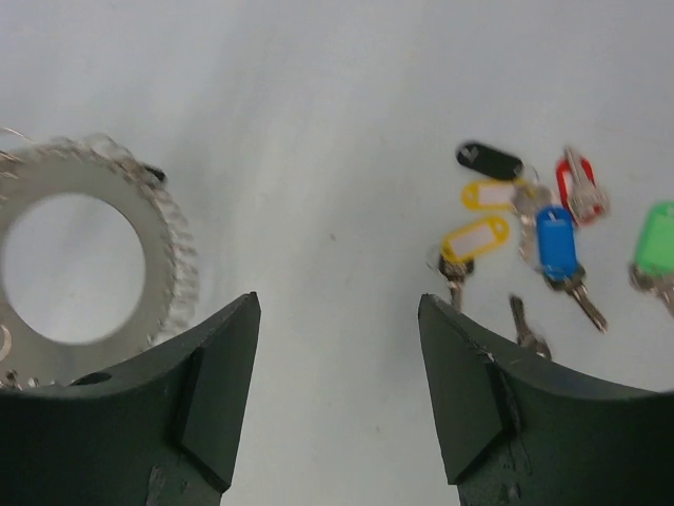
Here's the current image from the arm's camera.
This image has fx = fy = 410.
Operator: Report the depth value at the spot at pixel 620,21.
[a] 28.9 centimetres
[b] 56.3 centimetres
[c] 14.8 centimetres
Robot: a
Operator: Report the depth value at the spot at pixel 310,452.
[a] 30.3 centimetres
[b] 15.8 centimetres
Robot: a
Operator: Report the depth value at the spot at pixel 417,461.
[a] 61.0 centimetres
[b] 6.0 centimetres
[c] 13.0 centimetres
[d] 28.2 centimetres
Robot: d
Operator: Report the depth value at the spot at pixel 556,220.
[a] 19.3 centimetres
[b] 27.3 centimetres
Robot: b
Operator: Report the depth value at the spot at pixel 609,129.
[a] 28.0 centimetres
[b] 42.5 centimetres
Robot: a
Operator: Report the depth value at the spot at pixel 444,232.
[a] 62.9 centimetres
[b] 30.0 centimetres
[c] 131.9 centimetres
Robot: b
